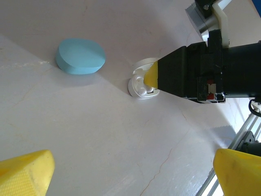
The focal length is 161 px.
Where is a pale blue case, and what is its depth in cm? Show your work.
Position in the image: (80, 56)
Opposite edges: (55, 56), (105, 56)
Apparent span = 105 - 55 = 50 px
Real span: about 6.0 cm
Distance from the camera = focal length * real span / apparent span = 161 * 6.0 / 50 = 19.3 cm
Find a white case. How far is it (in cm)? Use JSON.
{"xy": [140, 82], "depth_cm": 24.5}
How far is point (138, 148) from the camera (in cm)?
22.6
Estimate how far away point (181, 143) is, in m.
0.283
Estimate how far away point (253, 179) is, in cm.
6.5
